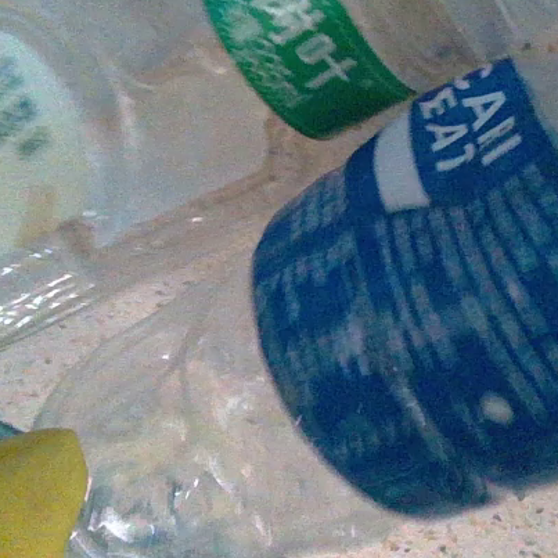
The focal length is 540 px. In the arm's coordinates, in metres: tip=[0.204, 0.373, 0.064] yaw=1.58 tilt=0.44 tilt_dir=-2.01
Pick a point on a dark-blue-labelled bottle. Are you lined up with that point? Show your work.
Dark-blue-labelled bottle: pixel (493, 345)
Where the gripper would land: (423, 344)
Offset right in the picture ~ 0.024 m
Offset up in the picture ~ 0.032 m
Picture right, in the arm's axes = (cos(yaw), sin(yaw)) = (cos(1.58), sin(1.58)) = (-0.009, 1.000)
Picture up, in the arm's axes = (-sin(yaw), cos(yaw)) = (-1.000, -0.009)
Move = offset right * picture right + offset up * picture up = 0.024 * (-0.009, 1.000) + 0.032 * (-1.000, -0.009) = (-0.032, 0.024) m
New position = tip + move = (0.204, 0.373) + (-0.032, 0.024) = (0.172, 0.397) m
Length of the move = sqrt((-0.032)**2 + 0.024**2) = 0.040 m
Lined up (within 0.02 m)? 0.040 >= 0.02, so no
